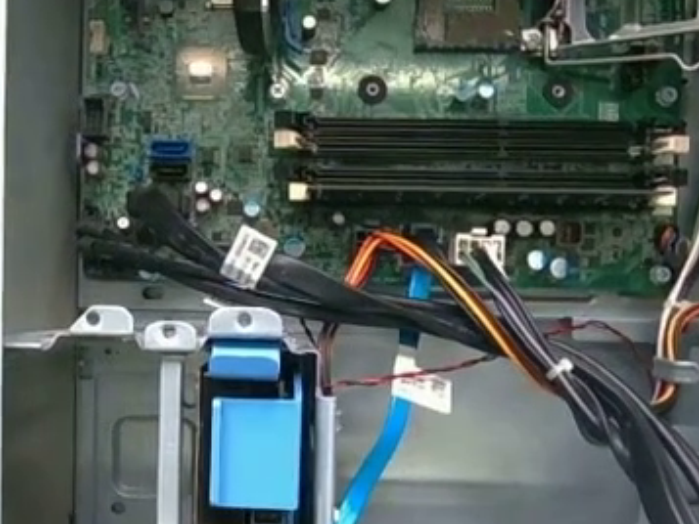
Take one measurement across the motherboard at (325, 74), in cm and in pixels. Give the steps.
Real size ≈ 24.2 cm
Edges: (85, 74), (682, 74)
Size in the image = 682 - 85 = 597 px
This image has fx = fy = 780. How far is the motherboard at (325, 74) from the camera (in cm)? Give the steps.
Distance from the camera = focal length · real size / size in the image = 780 · 24.2 / 597 = 31.6 cm
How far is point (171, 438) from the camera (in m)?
0.188
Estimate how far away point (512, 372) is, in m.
0.336
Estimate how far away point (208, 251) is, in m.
0.259
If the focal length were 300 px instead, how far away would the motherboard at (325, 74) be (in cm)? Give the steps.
Distance from the camera = focal length · real size / size in the image = 300 · 24.2 / 597 = 12.2 cm
